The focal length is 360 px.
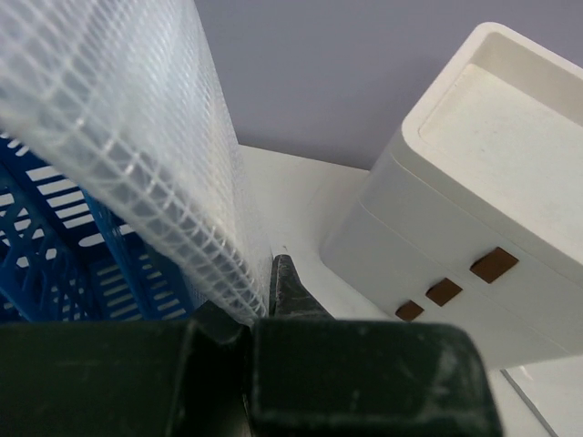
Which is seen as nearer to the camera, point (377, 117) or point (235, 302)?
point (235, 302)

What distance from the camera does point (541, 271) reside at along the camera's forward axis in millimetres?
289

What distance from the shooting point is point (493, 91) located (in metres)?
0.361

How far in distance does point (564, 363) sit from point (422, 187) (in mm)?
393

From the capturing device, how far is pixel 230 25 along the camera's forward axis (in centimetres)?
42.1

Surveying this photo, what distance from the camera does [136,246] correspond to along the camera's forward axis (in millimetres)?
404

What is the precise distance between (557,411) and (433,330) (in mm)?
587

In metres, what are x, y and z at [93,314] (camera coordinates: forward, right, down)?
(0.381, -0.205, 0.099)

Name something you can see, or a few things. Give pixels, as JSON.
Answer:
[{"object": "see-through mesh sheet", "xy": [138, 137]}]

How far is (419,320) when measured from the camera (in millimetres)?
442

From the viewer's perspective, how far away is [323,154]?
59.9cm

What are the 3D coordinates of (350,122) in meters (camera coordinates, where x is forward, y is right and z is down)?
(0.534, 0.098, -0.149)

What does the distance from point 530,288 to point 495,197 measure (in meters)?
0.094

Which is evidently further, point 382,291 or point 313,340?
point 382,291

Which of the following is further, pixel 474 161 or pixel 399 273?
pixel 399 273

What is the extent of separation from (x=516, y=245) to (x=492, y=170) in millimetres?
67

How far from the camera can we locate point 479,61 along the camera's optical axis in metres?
0.370

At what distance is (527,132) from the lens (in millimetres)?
340
